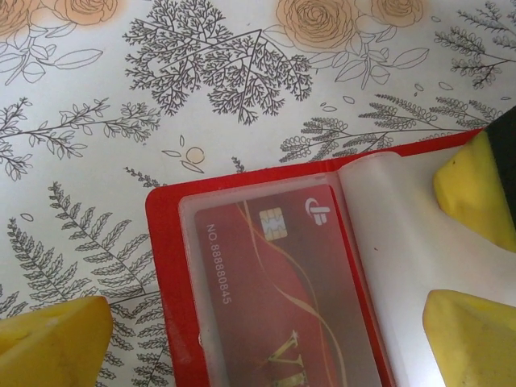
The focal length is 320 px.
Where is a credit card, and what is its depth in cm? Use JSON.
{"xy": [272, 250], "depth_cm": 11.3}
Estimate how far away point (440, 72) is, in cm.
14.7
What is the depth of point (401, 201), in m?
0.117
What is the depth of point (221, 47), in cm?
14.2
